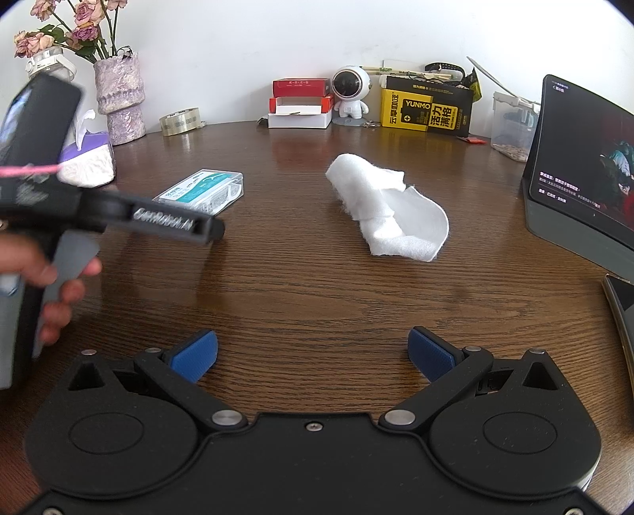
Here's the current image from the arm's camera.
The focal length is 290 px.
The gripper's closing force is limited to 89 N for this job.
**Question:** I want to know how far the container @ (202,192) is from the cloth @ (388,214). Report lengths in inches.
**Answer:** About 6.1 inches.

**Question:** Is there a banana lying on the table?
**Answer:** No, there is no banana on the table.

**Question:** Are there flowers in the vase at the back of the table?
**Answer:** Yes, there are.

**Question:** What's the spatial distance between point (302,91) and the yellow box @ (428,107) (inches)?
**Answer:** About 9.4 inches.

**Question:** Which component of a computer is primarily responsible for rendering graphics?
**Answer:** The graphics processing unit

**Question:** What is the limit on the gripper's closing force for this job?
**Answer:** The closing force is limited to 89 N.

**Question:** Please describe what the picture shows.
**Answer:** A dark gripper with blue-tipped fingers faces a brown wooden table holding a crumpled white cloth, a vase of flowers, several boxes and a screen, while a hand holds another device at the left.

**Question:** Depth estimate for point (471,336), please. Report lengths in inches.
**Answer:** About 5.8 inches.

**Question:** Estimate depth: the cloth @ (388,214). Report lengths in inches.
**Answer:** About 7.7 inches.

